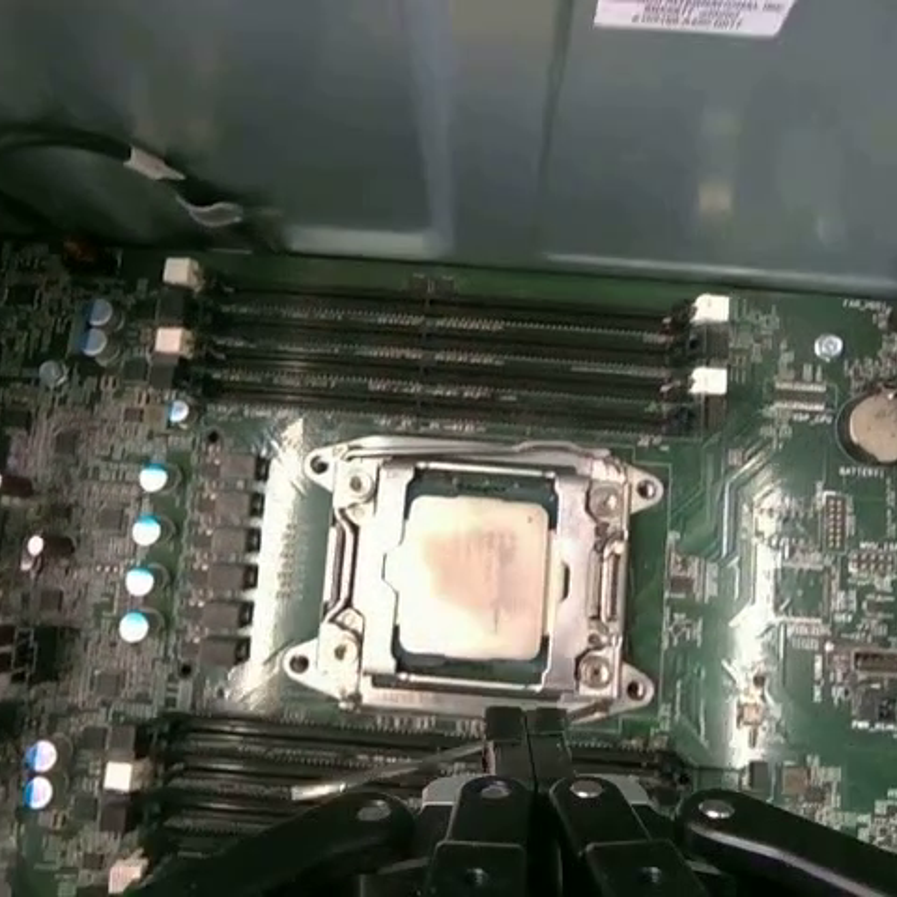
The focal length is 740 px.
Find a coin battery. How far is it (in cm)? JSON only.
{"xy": [879, 427], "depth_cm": 20.9}
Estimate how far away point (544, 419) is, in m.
0.21
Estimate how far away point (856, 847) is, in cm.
9.7
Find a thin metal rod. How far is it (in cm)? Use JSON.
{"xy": [412, 767], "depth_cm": 19.7}
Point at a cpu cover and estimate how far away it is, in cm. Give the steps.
Pixel: (598, 563)
Edge pixels: (454, 714), (467, 441)
Size in the image = sqrt((467 - 454)^2 + (714 - 441)^2) = 273 px
Real size ≈ 7.6 cm
Distance = focal length * real size / size in the image = 740 * 7.6 / 273 = 20.6 cm
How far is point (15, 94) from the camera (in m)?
0.16
